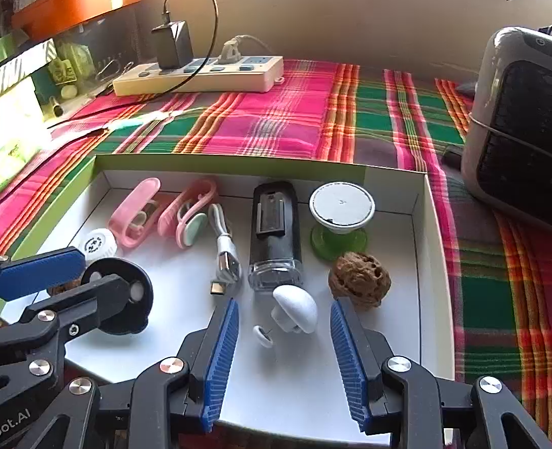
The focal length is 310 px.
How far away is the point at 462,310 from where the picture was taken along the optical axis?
144mm

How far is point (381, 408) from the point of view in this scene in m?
0.07

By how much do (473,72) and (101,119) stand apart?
22.34 inches

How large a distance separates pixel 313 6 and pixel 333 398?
20.83 inches

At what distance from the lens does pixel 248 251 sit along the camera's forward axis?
181 millimetres

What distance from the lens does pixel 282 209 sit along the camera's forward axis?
0.562 feet

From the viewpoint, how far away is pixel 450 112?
0.30 m

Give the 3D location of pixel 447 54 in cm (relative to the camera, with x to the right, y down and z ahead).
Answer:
(27.5, -27.5, 39.5)

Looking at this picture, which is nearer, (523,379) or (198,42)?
(523,379)

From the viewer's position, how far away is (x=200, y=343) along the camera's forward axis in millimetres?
89

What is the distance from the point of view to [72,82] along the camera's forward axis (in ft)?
1.48

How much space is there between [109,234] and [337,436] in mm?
166

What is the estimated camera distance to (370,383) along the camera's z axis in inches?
2.76

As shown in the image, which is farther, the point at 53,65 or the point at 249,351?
the point at 53,65

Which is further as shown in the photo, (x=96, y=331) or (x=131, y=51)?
(x=131, y=51)

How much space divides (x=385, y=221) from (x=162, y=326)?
14.5cm

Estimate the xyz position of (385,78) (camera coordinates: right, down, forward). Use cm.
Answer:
(14.7, -19.7, 37.2)

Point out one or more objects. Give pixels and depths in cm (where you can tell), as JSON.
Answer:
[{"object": "cream plastic power strip", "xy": [203, 74], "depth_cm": 35.4}, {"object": "small grey-and-black fan heater", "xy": [548, 130]}, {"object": "bright pink-and-green plaid cloth", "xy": [294, 115], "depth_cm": 30.0}]
